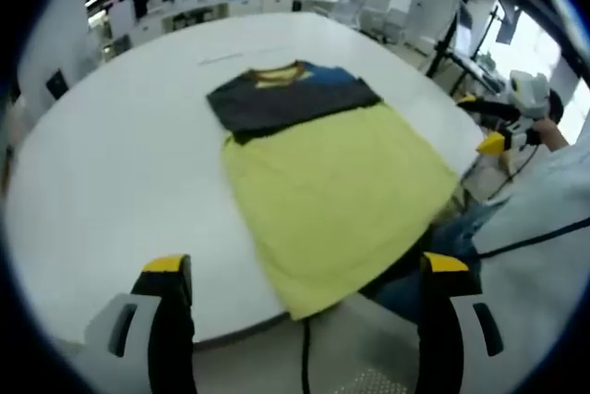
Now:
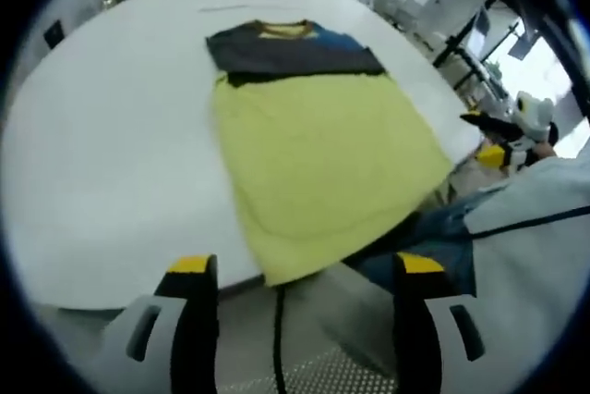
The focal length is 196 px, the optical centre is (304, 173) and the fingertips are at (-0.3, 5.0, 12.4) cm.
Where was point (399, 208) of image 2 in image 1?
[409, 231]
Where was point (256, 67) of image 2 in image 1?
[258, 121]
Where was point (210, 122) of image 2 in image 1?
[222, 182]
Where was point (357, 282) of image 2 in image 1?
[375, 311]
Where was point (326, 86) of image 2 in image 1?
[326, 128]
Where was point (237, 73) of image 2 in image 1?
[242, 131]
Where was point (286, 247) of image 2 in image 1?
[306, 286]
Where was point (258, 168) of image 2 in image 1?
[273, 220]
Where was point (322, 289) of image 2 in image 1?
[344, 320]
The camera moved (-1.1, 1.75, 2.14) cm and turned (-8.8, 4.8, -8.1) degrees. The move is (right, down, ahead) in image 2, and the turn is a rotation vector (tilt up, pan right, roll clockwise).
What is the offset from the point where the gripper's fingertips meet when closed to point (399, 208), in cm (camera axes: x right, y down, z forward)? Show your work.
In image 1: (409, 231)
Lens distortion: too large to triangulate
Depth by eye ≈ 22.4 cm
Right of the camera ≈ 12.0 cm
Down from the camera ≈ 4.4 cm
Offset = (right, down, depth) - fingertips = (12.0, 4.4, 22.4) - (-0.3, 5.0, 12.4) = (12.3, -0.6, 10.0) cm
Between the fingers? no
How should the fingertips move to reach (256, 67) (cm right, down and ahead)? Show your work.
In image 1: (258, 121)
Lens distortion: too large to triangulate
Depth by eye ≈ 24.5 cm
Right of the camera ≈ -6.9 cm
Down from the camera ≈ -15.1 cm
Offset = (right, down, depth) - fingertips = (-6.9, -15.1, 24.5) - (-0.3, 5.0, 12.4) = (-6.6, -20.1, 12.1) cm
Between the fingers? no
